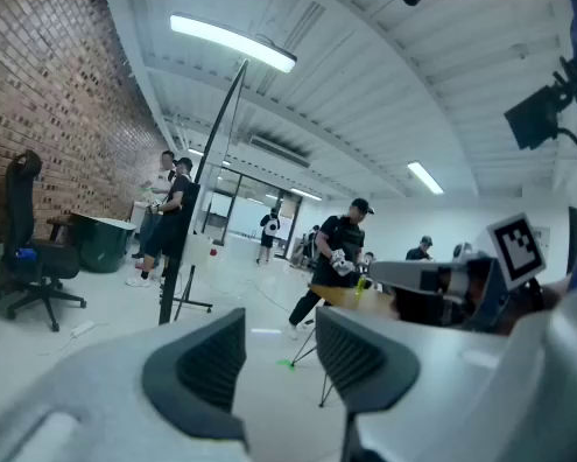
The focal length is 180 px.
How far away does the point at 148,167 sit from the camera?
2.712 m

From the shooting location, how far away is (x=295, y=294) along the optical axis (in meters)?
2.799

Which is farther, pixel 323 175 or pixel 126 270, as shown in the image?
pixel 323 175

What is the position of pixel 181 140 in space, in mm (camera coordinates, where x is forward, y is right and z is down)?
(3323, -2463, -2109)

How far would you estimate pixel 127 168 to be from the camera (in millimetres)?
1923

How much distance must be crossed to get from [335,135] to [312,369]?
118.36 inches

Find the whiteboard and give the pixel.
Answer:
(209, 189)

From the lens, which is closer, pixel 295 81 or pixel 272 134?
pixel 295 81

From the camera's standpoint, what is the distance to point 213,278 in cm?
253.9

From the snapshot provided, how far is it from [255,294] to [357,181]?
3.380 meters

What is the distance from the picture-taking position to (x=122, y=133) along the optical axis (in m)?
1.470

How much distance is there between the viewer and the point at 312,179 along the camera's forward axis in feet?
13.757

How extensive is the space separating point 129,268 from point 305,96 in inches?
123.53

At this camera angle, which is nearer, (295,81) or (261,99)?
(295,81)

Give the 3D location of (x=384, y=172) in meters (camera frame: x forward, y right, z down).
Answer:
(3.180, 1.906, -1.140)

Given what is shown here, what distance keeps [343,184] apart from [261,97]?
3158 mm

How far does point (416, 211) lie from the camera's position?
325.9cm

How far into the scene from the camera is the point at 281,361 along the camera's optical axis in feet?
4.185
